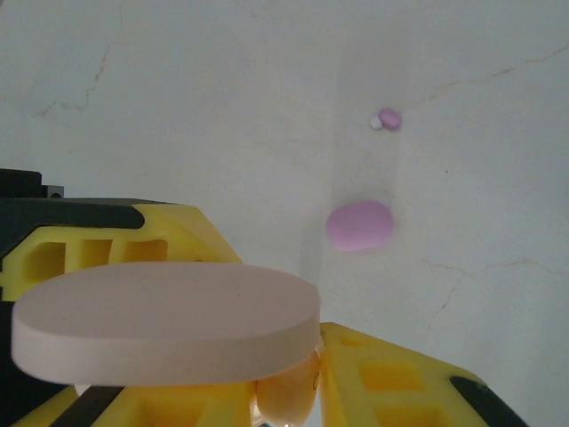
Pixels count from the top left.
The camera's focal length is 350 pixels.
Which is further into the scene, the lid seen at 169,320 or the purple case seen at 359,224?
the purple case
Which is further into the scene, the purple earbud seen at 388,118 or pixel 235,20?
pixel 235,20
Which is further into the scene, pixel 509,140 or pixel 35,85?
pixel 35,85
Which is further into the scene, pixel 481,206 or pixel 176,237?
pixel 481,206
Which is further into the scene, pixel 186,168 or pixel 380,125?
pixel 186,168
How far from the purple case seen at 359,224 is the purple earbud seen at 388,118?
10.0 cm
